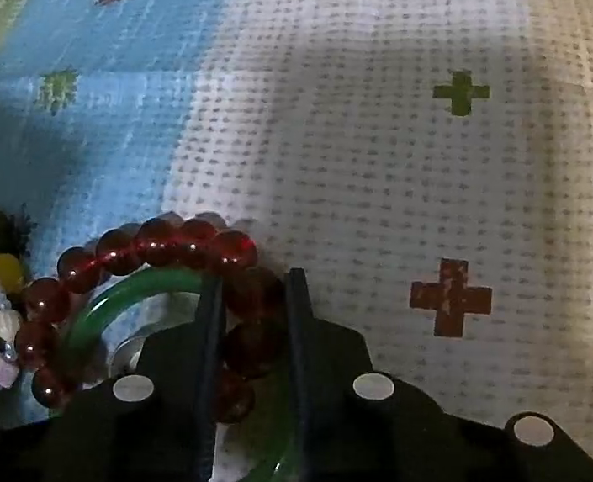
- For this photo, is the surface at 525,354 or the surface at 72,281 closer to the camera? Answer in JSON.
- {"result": "surface at 525,354"}
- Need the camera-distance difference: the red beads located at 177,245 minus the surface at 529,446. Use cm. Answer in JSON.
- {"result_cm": 7}
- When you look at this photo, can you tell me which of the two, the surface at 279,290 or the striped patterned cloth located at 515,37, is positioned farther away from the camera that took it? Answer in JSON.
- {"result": "striped patterned cloth located at 515,37"}
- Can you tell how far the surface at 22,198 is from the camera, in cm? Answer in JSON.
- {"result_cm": 16}
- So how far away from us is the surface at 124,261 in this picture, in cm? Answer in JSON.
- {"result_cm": 14}
